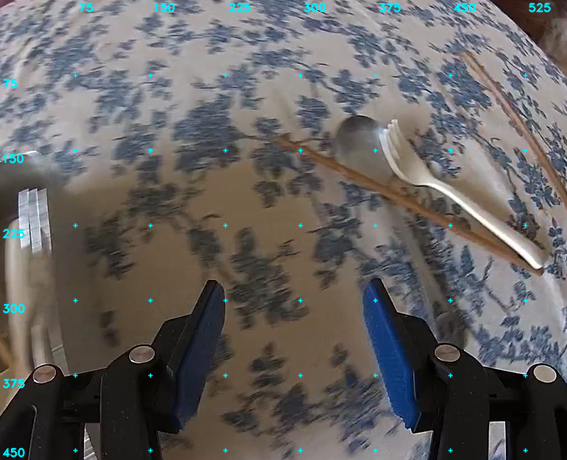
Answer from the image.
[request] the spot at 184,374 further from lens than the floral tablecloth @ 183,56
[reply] No
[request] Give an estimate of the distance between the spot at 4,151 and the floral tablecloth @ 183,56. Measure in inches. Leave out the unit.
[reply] 7.3
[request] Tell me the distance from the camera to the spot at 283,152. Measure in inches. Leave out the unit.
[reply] 8.9
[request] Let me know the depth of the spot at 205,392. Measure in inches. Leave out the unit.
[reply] 6.5
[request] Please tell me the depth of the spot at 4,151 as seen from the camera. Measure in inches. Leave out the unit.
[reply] 8.9
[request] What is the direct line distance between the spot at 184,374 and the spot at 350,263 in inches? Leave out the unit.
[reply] 5.4
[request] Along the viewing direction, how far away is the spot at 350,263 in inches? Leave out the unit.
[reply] 7.8
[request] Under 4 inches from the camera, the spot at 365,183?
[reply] No
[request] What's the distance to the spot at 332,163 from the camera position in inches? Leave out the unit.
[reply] 8.8
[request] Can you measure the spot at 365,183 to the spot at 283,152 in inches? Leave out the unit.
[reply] 2.3
